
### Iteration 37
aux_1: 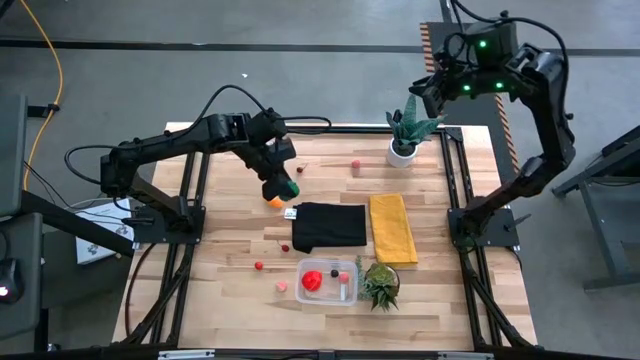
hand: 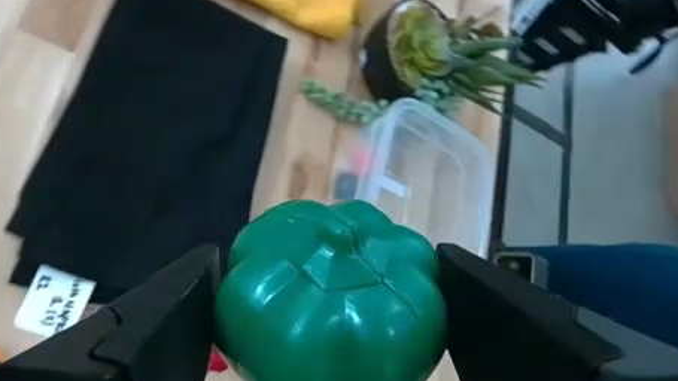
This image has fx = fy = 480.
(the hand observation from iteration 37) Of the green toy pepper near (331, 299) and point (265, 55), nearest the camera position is the green toy pepper near (331, 299).

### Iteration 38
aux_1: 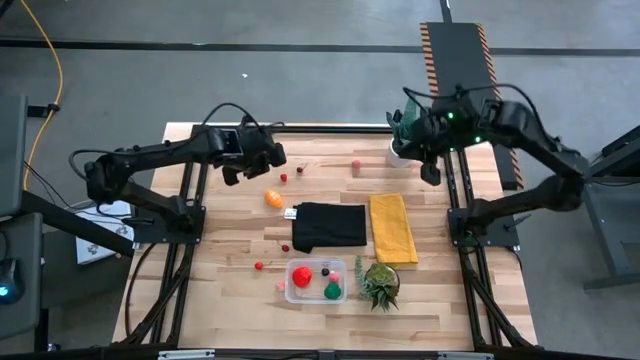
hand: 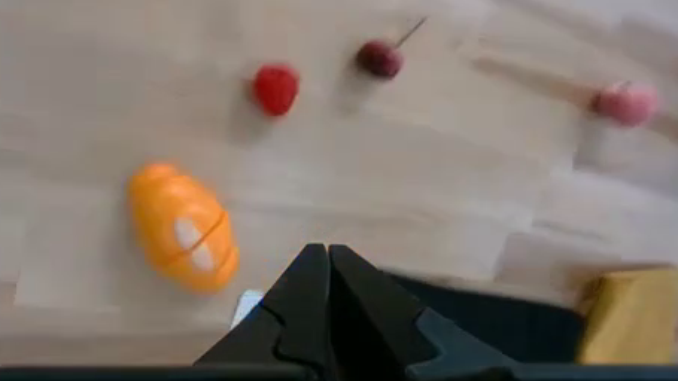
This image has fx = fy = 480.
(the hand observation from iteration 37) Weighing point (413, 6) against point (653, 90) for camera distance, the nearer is point (413, 6).
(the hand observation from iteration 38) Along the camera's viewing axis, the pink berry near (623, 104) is 36.5 centimetres out.
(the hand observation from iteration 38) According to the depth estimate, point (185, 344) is 26.8 centimetres from the camera.
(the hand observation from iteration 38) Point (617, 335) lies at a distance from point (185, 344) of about 35.3 centimetres.
